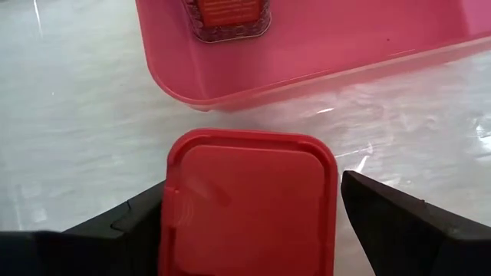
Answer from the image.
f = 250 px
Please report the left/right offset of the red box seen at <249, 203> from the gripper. left: 0.9 cm
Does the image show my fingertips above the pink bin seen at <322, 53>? no
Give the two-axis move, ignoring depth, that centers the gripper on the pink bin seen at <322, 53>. right: 3.6 cm and up: 5.4 cm
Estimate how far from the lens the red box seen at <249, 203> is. 6.9 cm
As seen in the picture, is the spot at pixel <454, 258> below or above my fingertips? below
